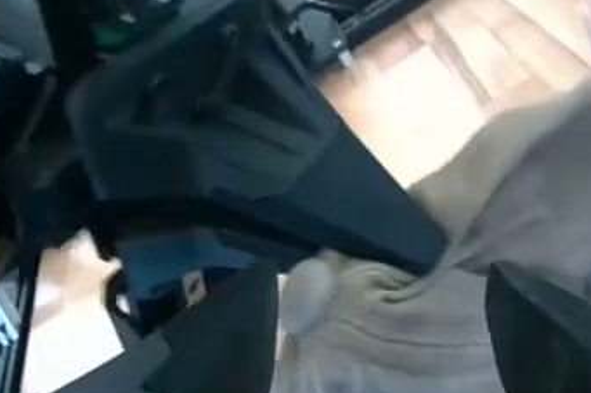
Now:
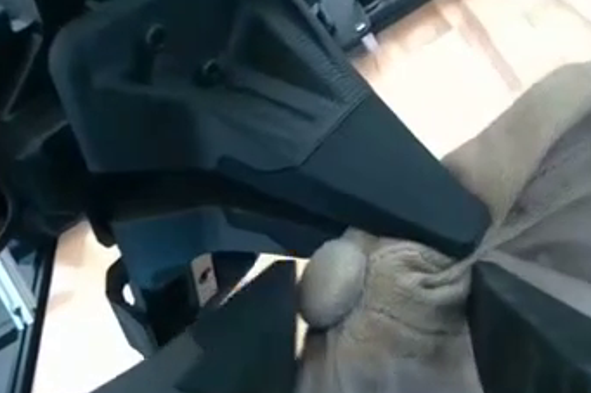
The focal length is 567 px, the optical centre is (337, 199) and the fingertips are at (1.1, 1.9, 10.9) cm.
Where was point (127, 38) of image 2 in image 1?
[134, 86]
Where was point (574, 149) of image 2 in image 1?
[522, 180]
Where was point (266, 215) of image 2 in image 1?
[251, 237]
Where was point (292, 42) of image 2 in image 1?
[276, 83]
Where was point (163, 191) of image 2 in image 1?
[162, 215]
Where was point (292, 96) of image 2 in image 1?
[276, 132]
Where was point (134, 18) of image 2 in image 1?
[140, 69]
